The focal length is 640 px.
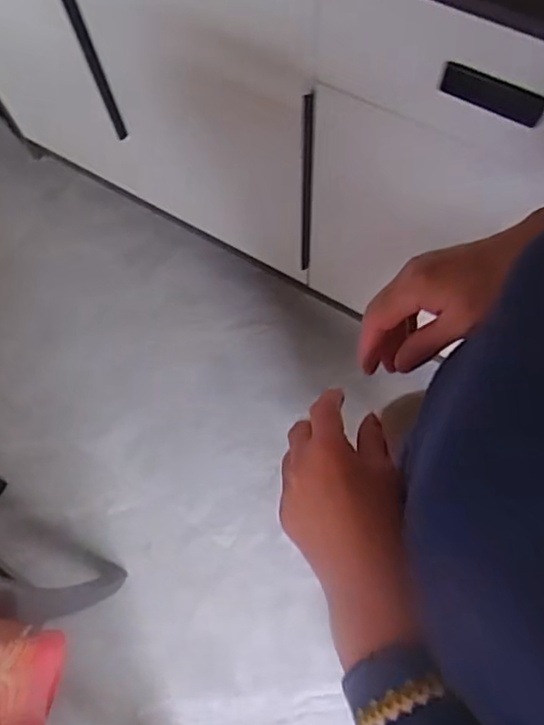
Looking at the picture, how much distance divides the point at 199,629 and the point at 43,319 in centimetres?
74.9

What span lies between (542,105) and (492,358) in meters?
0.370

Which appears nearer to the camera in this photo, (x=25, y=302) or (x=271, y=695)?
(x=271, y=695)

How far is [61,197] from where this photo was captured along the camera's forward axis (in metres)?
1.592

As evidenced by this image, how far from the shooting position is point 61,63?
101.1 centimetres

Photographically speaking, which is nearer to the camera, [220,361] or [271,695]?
[271,695]

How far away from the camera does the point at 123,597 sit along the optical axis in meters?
1.261

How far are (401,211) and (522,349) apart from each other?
51.3 centimetres

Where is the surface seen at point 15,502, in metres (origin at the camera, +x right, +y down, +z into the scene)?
(-0.531, 0.273, 1.328)

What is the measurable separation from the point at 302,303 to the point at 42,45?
2.589 feet

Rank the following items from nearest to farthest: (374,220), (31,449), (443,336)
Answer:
1. (443,336)
2. (374,220)
3. (31,449)

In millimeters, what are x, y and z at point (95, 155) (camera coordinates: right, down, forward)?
(-385, -456, 1312)

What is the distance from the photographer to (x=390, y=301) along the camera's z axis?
46.2 centimetres

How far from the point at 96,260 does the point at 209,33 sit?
83.7 cm

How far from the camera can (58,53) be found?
38.75 inches

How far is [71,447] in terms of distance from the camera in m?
1.360

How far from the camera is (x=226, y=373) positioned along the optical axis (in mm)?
1419

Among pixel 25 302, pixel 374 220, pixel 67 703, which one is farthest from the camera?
pixel 25 302

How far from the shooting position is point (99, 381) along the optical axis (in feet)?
4.604

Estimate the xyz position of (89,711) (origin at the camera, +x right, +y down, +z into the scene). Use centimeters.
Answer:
(-33.2, 60.6, 120.8)

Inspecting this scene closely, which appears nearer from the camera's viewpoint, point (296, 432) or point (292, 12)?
point (296, 432)

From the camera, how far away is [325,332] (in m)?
1.487

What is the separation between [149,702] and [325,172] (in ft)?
3.247
